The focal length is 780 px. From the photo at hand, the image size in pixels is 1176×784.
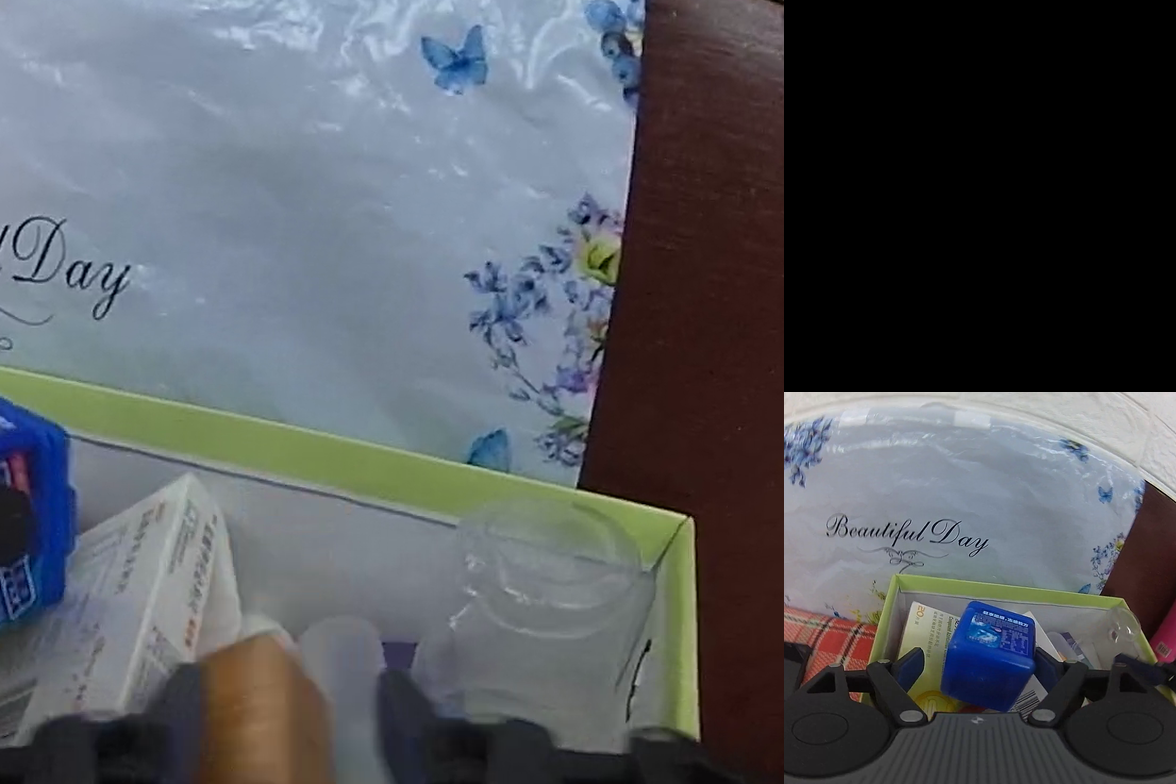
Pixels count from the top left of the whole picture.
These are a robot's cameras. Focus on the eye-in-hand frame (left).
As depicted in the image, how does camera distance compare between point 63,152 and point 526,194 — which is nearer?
point 526,194

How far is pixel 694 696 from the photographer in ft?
0.50

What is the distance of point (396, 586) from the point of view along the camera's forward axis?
24.6cm

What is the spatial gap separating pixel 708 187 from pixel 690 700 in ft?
0.42

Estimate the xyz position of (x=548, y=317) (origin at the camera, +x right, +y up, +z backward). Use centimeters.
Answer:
(4.4, 2.1, -22.1)

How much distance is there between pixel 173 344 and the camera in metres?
0.26

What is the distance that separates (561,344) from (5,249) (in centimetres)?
20.0

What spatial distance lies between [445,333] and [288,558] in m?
0.09

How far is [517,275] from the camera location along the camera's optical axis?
219 millimetres

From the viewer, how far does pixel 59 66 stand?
0.782 ft

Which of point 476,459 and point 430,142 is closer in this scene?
point 430,142

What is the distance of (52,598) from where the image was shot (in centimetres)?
18.4

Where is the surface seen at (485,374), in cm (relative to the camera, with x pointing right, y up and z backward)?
(2.7, 0.5, -23.0)

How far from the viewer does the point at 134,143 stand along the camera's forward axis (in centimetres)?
24.0

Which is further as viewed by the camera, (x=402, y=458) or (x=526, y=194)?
(x=402, y=458)

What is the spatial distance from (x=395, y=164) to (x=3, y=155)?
0.483 ft

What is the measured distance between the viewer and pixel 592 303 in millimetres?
216

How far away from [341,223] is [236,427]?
7.1 cm

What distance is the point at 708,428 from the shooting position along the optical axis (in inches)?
8.47

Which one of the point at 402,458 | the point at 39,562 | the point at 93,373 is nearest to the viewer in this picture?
the point at 39,562

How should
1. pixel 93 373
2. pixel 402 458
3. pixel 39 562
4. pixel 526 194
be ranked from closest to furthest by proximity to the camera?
pixel 39 562
pixel 526 194
pixel 402 458
pixel 93 373

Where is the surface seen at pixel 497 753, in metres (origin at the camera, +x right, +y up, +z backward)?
(0.013, -0.042, -0.086)

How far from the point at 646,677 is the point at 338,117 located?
0.17 meters
